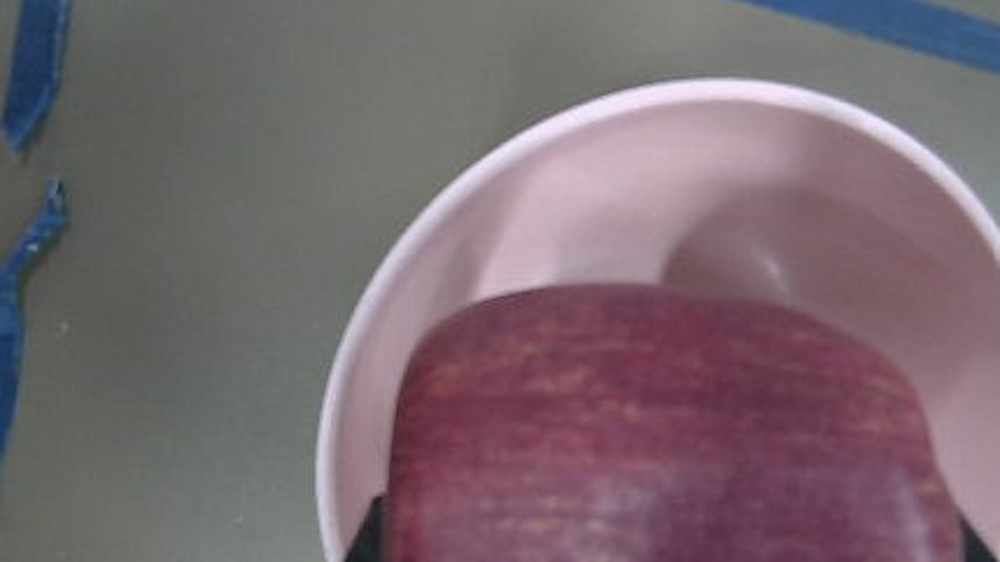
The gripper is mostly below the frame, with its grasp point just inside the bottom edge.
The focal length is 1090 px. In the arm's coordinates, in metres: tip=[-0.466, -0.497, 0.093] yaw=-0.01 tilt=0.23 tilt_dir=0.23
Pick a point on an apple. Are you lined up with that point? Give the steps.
Apple: pixel (677, 549)
Where the gripper would land: (656, 552)
Error right in the picture ≈ -0.007 m
Error up in the picture ≈ 0.015 m
Picture right, in the arm's axes = (cos(yaw), sin(yaw)) = (cos(-0.01), sin(-0.01)) = (1.000, -0.010)
Picture up, in the arm's axes = (-sin(yaw), cos(yaw)) = (0.010, 1.000)
Move = error right × picture right + error up × picture up = -0.007 × (1.000, -0.010) + 0.015 × (0.010, 1.000) = (-0.007, 0.015) m
Goal = tip + move = (-0.466, -0.497) + (-0.007, 0.015) = (-0.473, -0.482) m
Distance to move = √((-0.007)² + 0.015²) = 0.017 m
Lined up (within 0.02 m)? 0.017 < 0.02, so yes
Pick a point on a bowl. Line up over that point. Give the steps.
Bowl: pixel (747, 178)
Where the gripper would land: (656, 552)
Error right in the picture ≈ 0.037 m
Error up in the picture ≈ 0.050 m
Picture right, in the arm's axes = (cos(yaw), sin(yaw)) = (cos(-0.01), sin(-0.01)) = (1.000, -0.010)
Picture up, in the arm's axes = (-sin(yaw), cos(yaw)) = (0.010, 1.000)
Move = error right × picture right + error up × picture up = 0.037 × (1.000, -0.010) + 0.050 × (0.010, 1.000) = (0.037, 0.050) m
Goal = tip + move = (-0.466, -0.497) + (0.037, 0.050) = (-0.429, -0.447) m
Distance to move = √(0.037² + 0.050²) = 0.062 m
Lined up before moving (within 0.02 m)? 0.062 ≥ 0.02, so no
